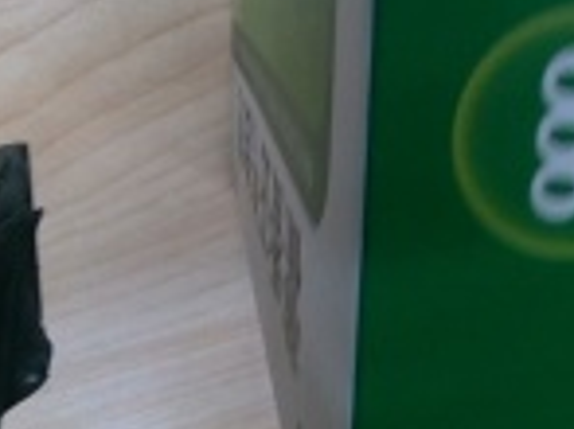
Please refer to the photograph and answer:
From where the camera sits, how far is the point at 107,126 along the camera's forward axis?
196 millimetres

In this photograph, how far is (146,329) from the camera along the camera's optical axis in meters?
0.21

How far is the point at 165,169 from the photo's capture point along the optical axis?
0.658ft

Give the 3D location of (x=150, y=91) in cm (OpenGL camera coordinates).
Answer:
(-3.2, 2.9, -19.5)

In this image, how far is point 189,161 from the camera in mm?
200

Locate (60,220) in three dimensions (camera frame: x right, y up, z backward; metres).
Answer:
(-0.055, -0.001, -0.203)

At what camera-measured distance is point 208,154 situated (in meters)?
0.20

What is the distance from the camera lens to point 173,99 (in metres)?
0.20

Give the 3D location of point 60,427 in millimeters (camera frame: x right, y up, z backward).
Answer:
(-59, -55, -219)

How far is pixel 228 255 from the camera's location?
20.8 cm

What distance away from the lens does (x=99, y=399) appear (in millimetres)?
218

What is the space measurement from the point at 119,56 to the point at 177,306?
6.3 centimetres

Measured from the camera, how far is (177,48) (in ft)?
0.63
